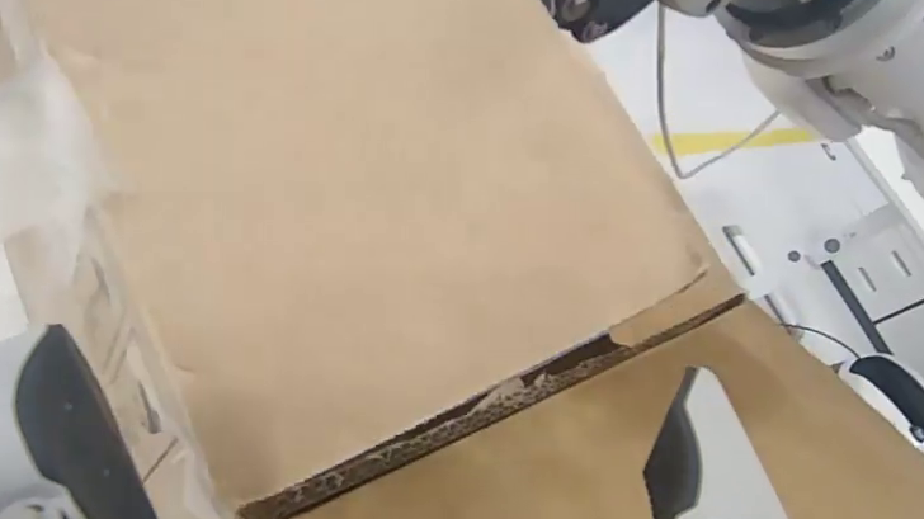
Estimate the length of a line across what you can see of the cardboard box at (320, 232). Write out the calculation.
Real size ≈ 13.8 cm
Edges: (139, 357), (583, 53)
Apparent size = sqrt((583 - 139)^2 + (357 - 53)^2) = 538 px
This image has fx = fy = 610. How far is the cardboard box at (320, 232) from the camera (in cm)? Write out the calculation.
Depth = focal length * real size / apparent size = 610 * 13.8 / 538 = 15.6 cm
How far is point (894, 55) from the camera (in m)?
0.205
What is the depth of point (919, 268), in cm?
233.5
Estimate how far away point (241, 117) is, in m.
0.162
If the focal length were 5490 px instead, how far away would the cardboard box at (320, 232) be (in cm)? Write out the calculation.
Depth = focal length * real size / apparent size = 5490 * 13.8 / 538 = 140.8 cm
